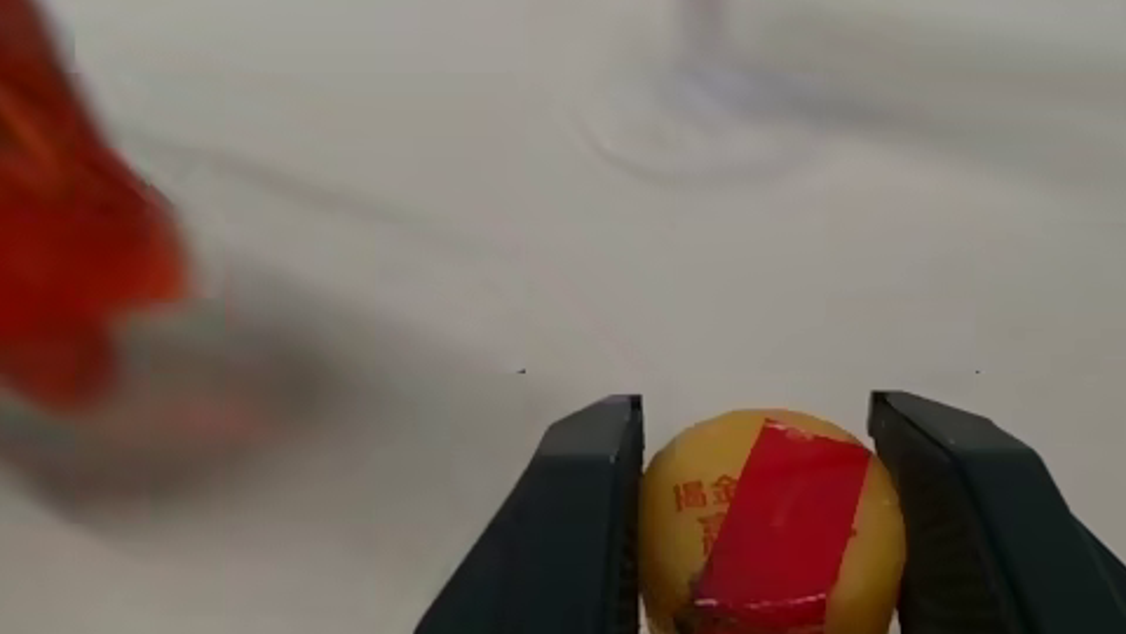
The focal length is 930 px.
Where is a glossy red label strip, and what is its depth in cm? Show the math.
Pixel: (772, 569)
Edge pixels: (706, 561), (832, 588)
Size in the image = √((832 − 706)² + (588 − 561)²) = 129 px
Physical size ≈ 1.1 cm
Depth = focal length × physical size / size in the image = 930 × 1.1 / 129 = 7.9 cm
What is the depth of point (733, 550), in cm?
8.0
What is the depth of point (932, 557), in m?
0.078
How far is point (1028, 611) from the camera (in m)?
0.063
